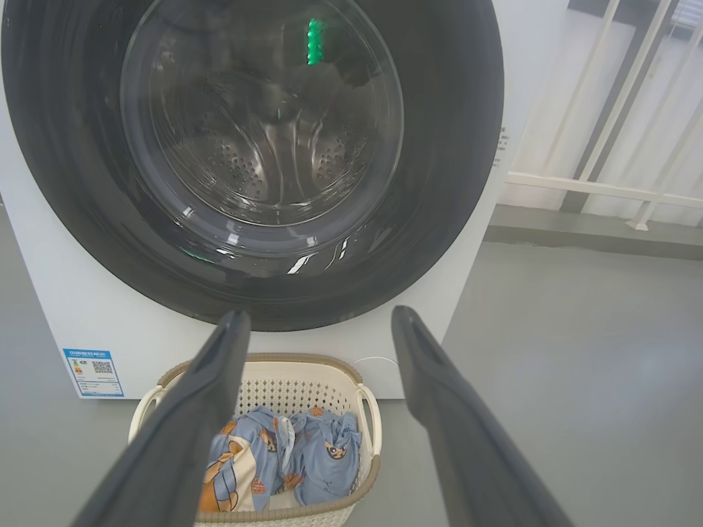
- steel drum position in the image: <271, 160>
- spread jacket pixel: not in this picture
